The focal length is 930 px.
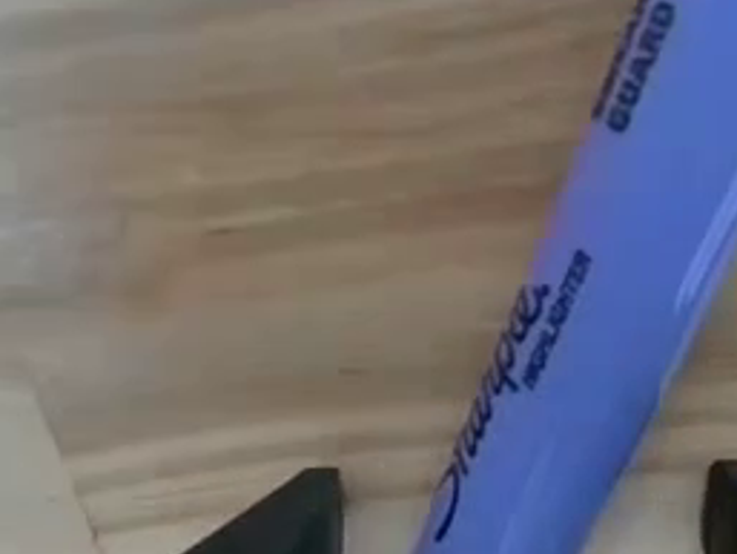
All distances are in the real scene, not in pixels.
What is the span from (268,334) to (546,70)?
0.137 feet

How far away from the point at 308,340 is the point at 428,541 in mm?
26

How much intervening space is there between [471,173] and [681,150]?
0.96 inches

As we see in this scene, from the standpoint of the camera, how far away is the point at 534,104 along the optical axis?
0.095 meters

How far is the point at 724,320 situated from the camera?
0.101 m

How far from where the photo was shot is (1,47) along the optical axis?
0.099 metres

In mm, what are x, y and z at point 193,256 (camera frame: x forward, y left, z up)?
(104, 19, 2)

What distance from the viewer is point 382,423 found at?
0.357ft

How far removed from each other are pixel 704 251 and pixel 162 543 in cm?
7.5

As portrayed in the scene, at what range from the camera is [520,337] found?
0.298 feet

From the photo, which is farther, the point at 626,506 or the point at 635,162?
the point at 626,506

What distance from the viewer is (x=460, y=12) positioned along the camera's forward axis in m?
0.093

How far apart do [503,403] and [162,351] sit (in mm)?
41

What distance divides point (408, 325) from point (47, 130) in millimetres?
43

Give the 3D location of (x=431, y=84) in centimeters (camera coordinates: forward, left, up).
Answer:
(9.6, -0.7, 1.9)

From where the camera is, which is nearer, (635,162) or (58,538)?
(635,162)

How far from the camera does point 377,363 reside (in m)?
0.106

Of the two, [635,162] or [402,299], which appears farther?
[402,299]

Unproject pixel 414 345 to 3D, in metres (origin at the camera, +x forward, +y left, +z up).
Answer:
(0.105, -0.005, -0.008)

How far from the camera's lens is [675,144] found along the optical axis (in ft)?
0.264

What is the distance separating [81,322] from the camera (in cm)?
10.8
